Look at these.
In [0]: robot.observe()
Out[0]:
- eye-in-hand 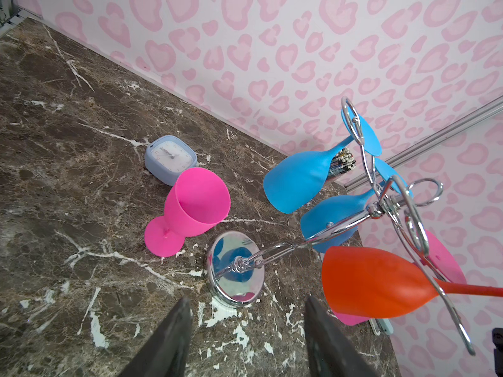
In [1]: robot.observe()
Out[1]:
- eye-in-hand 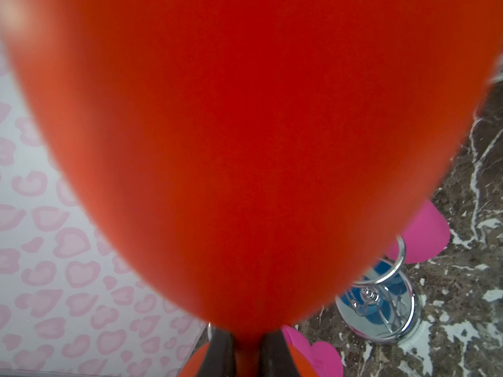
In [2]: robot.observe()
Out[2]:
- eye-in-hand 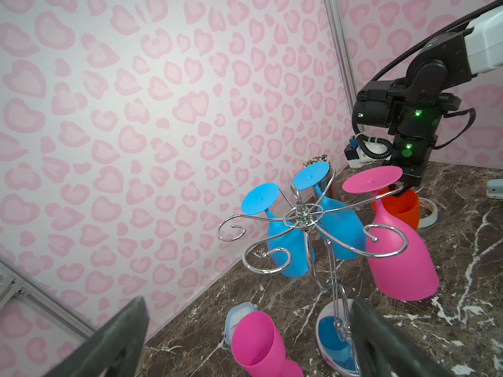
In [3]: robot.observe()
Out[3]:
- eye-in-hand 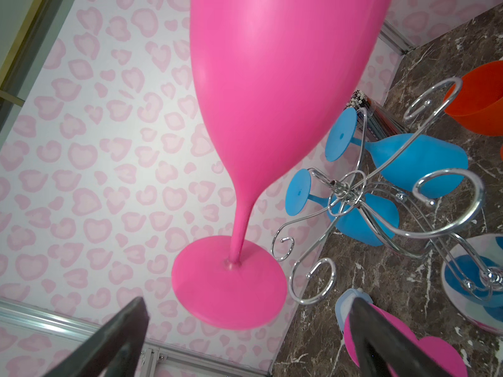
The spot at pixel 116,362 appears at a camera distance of 7.8cm.
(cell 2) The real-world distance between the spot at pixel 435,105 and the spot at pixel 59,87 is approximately 76.0cm.
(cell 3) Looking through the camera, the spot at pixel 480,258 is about 32.5cm away.
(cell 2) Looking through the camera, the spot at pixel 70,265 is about 56.8cm away.
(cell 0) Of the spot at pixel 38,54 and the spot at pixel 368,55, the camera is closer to the spot at pixel 38,54.
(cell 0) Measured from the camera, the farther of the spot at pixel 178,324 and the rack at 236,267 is the rack at 236,267.
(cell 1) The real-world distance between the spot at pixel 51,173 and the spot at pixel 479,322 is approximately 83.2cm.
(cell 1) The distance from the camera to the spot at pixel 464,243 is 36.9cm.
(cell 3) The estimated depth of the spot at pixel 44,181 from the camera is 54.2cm.
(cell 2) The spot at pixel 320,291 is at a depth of 54.9cm.
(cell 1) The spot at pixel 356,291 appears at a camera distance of 42.3cm.
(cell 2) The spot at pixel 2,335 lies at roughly 42.9cm from the camera.
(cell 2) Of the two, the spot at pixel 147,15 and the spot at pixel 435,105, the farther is the spot at pixel 147,15.
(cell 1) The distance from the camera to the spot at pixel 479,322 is 31.7cm.
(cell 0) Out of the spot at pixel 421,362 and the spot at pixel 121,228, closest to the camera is the spot at pixel 121,228.
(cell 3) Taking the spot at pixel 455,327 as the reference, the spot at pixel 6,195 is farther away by 16.1cm.
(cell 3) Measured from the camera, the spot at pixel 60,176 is 55.2cm away.
